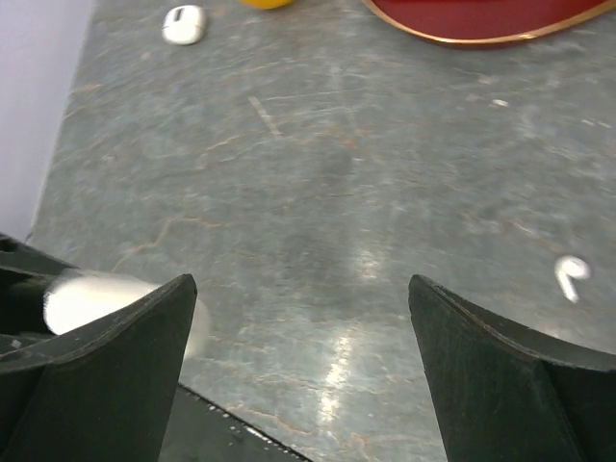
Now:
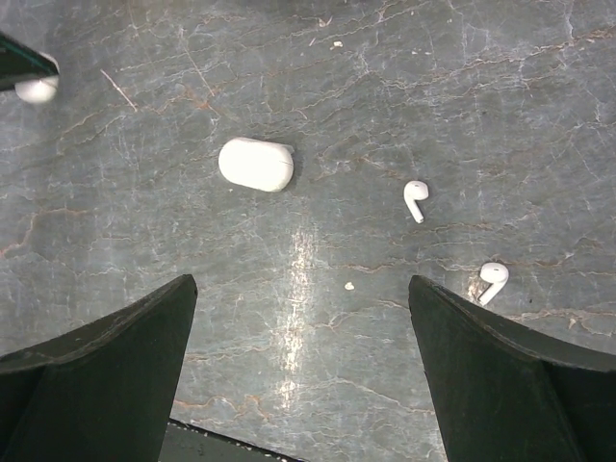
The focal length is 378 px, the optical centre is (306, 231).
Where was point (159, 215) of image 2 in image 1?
[288, 241]
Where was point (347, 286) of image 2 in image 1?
hidden
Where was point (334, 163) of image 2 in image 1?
[480, 222]
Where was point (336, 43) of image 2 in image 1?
[497, 102]
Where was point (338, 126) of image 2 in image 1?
[489, 186]
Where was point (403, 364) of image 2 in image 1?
hidden
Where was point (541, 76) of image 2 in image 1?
out of view
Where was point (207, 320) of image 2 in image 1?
[323, 352]
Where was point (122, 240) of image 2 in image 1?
[249, 258]
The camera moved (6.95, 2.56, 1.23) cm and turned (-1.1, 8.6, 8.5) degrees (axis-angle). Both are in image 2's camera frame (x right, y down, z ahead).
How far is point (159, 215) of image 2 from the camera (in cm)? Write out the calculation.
Same point in image 1: (288, 241)
Lens distortion: small
With the camera's turn undone = (288, 241) rotated by (1.1, -8.6, -8.5) degrees = (232, 241)
Disparity in x = 232 − 159 = 73 px
Pixels from centre = 232 − 306 = -74 px
Depth = (focal length × move right − pixels from centre × move ahead) ÷ disparity = (378 × 6.95 − (-74) × 1.23) ÷ 73 = (2627.1 − (-91.02)) ÷ 73 = 2718.12 ÷ 73 = 37.2 cm
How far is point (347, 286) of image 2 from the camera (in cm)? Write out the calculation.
Same point in image 1: hidden, so can't triangulate
Depth by eye ≈ 30.5 cm
